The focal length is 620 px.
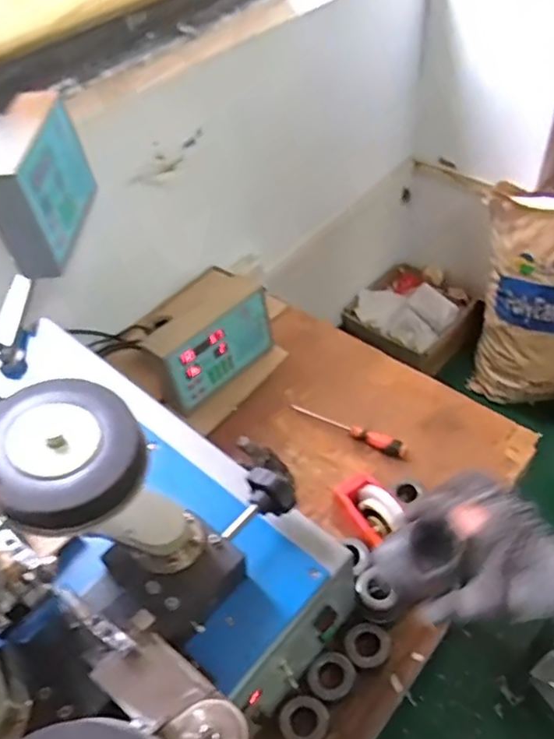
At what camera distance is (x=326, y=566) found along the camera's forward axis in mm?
699

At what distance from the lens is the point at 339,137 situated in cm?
186.8

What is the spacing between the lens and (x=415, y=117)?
1.727 m

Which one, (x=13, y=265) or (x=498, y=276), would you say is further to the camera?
(x=498, y=276)

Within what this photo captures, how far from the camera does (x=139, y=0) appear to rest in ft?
3.751

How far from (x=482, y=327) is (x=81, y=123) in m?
1.137

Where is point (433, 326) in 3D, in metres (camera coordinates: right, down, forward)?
(0.472, -0.125, 1.842)

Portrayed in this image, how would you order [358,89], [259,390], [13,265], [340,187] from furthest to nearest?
1. [340,187]
2. [358,89]
3. [259,390]
4. [13,265]

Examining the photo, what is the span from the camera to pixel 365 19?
5.256 feet

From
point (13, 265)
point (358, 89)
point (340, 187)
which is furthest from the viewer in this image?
point (340, 187)

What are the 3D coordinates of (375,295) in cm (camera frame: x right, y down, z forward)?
(30.5, -22.1, 191.3)

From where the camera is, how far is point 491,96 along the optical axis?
154.5 cm

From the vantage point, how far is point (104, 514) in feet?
1.727

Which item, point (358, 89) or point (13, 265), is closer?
point (13, 265)

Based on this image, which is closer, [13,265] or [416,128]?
[13,265]

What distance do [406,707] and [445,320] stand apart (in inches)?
42.35

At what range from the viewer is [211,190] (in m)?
1.318

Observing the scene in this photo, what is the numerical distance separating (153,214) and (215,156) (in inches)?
6.58

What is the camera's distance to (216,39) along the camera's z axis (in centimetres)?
123.4

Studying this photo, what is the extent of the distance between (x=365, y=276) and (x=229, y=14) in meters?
1.010

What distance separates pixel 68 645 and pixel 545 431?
60.27 inches

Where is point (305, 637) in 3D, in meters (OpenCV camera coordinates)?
(0.036, 0.355, 0.779)

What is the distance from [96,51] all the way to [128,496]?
867 mm
